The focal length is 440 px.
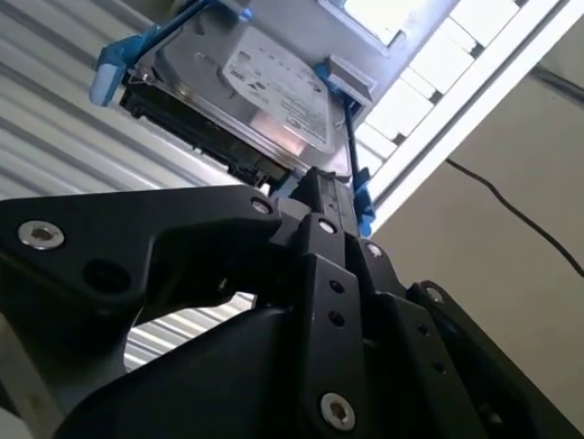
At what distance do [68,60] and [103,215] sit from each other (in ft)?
0.896

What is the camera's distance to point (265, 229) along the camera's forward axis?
10.3cm

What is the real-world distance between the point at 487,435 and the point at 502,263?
1.504m

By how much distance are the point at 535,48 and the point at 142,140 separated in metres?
0.285

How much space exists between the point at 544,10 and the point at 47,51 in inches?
12.96

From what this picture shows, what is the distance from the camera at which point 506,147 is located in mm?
1197

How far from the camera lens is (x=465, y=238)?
136.6 cm

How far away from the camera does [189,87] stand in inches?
6.46

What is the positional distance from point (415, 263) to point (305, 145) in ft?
4.299

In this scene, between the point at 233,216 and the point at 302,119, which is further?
the point at 302,119

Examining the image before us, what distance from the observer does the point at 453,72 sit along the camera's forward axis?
0.988 feet

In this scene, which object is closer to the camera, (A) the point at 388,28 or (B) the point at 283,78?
(B) the point at 283,78

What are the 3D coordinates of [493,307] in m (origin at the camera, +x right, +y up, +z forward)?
(0.712, -0.308, 1.525)

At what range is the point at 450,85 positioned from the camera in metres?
0.307

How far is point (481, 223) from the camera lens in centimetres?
133.5

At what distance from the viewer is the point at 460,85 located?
0.306m

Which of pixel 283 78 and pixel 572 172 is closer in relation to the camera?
pixel 283 78

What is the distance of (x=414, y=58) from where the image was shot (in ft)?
0.968

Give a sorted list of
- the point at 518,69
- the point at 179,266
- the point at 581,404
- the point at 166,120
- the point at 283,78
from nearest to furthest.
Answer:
1. the point at 179,266
2. the point at 166,120
3. the point at 283,78
4. the point at 518,69
5. the point at 581,404

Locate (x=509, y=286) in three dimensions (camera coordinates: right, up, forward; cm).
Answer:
(74.2, -23.0, 147.3)

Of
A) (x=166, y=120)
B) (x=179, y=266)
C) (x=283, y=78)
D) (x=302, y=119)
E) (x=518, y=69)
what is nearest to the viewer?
(x=179, y=266)

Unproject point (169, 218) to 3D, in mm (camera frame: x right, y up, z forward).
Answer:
(-24, 0, 87)

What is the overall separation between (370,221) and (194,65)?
0.310 ft
